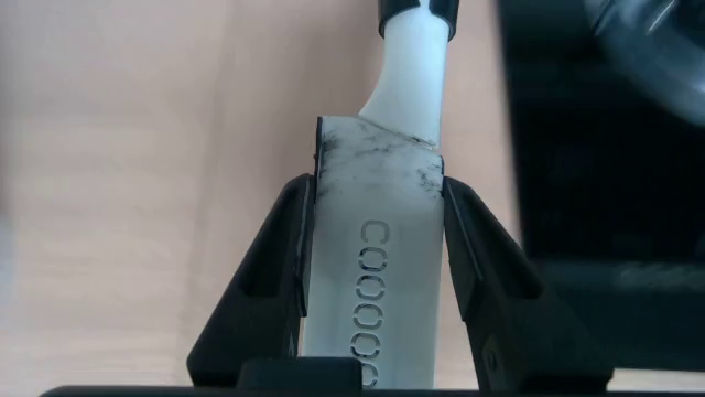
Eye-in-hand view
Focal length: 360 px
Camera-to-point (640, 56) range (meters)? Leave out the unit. 0.266
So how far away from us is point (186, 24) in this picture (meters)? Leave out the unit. 0.303
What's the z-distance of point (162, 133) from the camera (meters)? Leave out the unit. 0.272
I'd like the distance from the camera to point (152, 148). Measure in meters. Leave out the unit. 0.268
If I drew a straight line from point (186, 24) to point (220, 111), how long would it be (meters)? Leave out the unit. 0.093
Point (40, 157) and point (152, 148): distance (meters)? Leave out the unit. 0.084
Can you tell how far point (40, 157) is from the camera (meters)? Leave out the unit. 0.267
